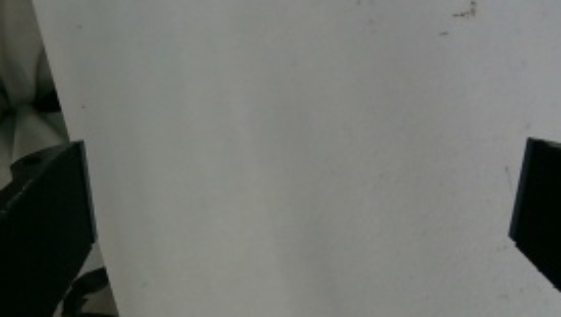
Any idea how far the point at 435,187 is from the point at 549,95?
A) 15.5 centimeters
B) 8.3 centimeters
B

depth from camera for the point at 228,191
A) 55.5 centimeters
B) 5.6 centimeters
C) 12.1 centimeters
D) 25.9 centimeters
D

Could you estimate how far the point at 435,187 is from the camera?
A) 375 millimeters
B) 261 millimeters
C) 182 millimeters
B

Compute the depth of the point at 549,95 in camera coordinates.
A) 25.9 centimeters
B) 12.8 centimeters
A

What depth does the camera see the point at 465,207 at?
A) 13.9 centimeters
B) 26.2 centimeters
B

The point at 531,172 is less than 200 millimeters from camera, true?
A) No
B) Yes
B

